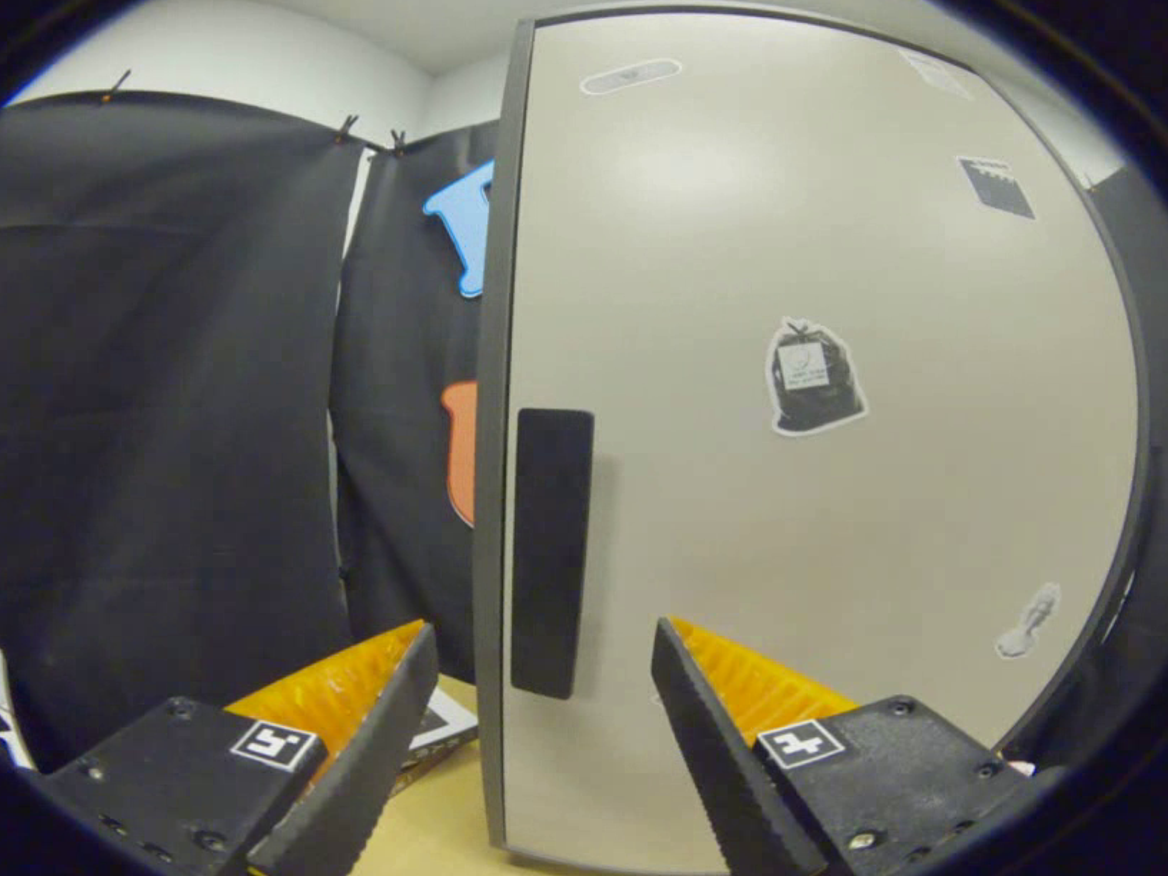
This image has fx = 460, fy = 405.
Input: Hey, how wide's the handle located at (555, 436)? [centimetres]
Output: 2.7 cm.
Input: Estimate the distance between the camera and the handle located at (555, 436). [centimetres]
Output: 16.5 cm.
